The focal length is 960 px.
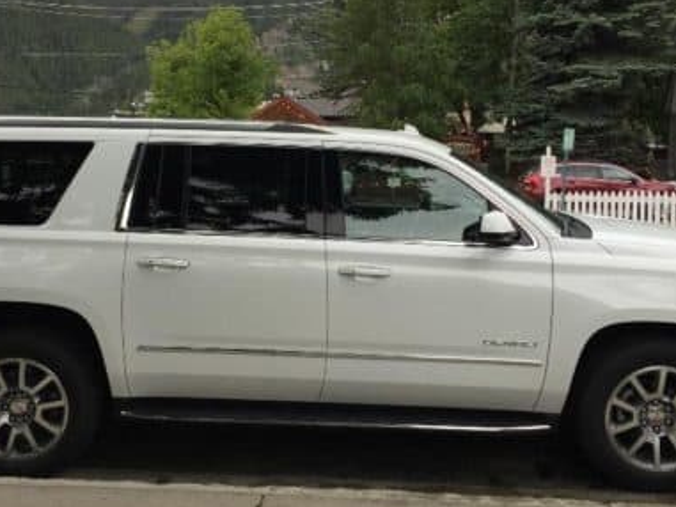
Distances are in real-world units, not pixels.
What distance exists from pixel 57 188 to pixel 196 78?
163 feet

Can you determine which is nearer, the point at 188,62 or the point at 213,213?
the point at 213,213

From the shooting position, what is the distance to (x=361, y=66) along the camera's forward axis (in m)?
36.2

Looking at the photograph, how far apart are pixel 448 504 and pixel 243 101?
49.8 m

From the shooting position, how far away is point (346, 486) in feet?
16.7

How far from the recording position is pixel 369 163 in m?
4.99

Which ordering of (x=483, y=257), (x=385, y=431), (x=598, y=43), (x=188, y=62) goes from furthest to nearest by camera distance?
(x=188, y=62), (x=598, y=43), (x=385, y=431), (x=483, y=257)

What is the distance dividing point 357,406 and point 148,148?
1.74 meters

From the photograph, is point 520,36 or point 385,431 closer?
point 385,431

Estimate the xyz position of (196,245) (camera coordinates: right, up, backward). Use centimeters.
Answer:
(-72, 4, -485)

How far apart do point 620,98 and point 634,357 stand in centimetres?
2892

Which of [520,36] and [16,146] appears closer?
[16,146]

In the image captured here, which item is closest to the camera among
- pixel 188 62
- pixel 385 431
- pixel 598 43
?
pixel 385 431

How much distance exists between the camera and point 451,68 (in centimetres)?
3668

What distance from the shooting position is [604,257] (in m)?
4.84

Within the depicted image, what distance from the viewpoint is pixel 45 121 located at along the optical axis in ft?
16.8

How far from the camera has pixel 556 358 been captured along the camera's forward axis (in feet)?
15.8

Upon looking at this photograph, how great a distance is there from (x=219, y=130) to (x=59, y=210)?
3.07ft

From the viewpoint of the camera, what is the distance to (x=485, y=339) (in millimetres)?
4803

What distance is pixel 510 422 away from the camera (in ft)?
16.1

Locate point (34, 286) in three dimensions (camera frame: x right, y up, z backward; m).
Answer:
(-1.55, -0.17, -4.83)

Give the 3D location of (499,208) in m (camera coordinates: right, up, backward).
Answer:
(0.82, 0.23, -4.91)

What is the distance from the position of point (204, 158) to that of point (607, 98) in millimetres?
29113
